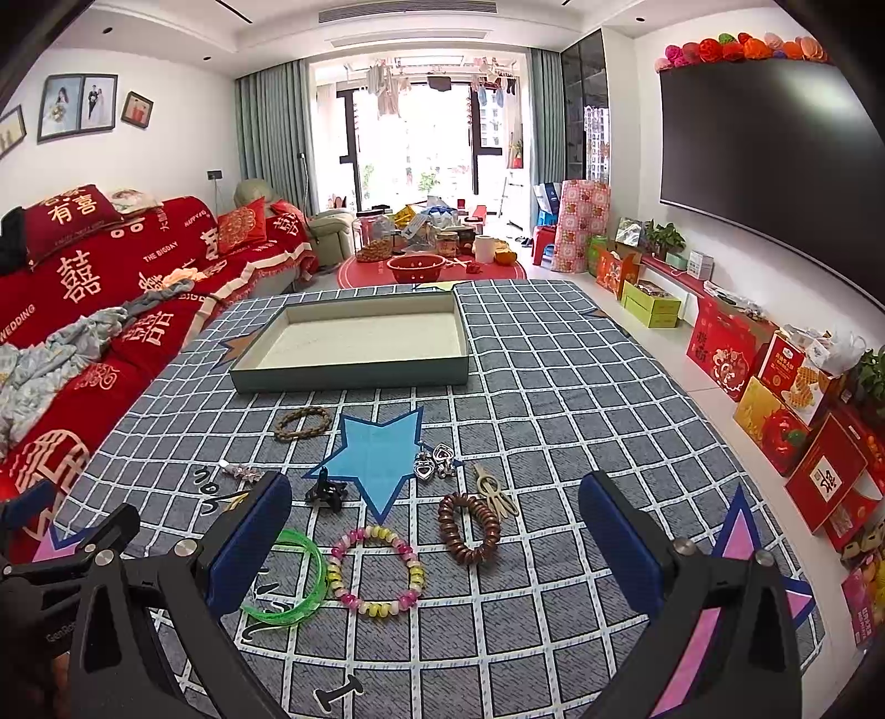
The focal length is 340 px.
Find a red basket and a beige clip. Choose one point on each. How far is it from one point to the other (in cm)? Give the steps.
Red basket: pixel (416, 270), depth ≈ 94.5 cm
Beige clip: pixel (499, 503), depth ≈ 24.7 cm
Difference in the image plane ≈ 41.7 cm
Depth difference = 94.5 - 24.7 = 69.8 cm
Straight-line distance = √(difference in the image plane² + depth difference²) = √(41.7² + 69.8²) = 81.3 cm
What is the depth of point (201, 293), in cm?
116.7
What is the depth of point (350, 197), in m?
4.30
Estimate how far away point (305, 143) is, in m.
2.68
